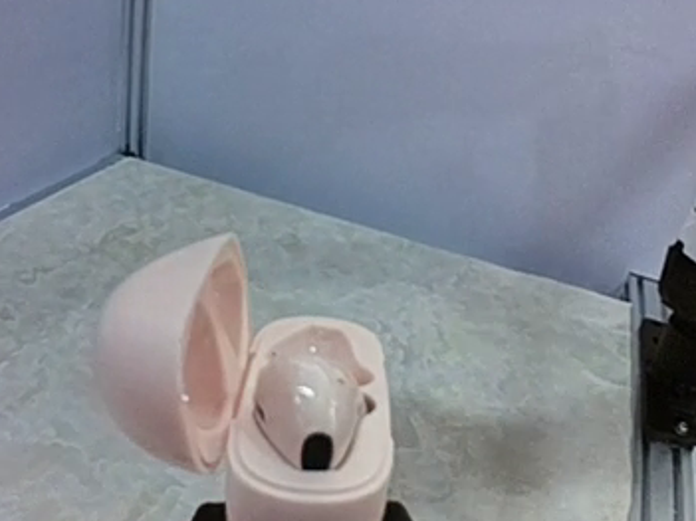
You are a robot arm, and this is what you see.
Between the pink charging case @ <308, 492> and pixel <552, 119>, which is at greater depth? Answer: Pixel <552, 119> lies farther out.
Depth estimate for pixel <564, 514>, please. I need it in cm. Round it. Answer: It's roughly 47 centimetres from the lens.
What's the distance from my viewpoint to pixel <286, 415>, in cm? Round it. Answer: About 8 centimetres.
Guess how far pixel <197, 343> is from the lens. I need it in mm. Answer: Somewhere near 80 millimetres.
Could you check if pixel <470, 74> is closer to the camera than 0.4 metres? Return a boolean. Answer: False
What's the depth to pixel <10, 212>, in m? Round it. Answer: Around 0.76 metres.
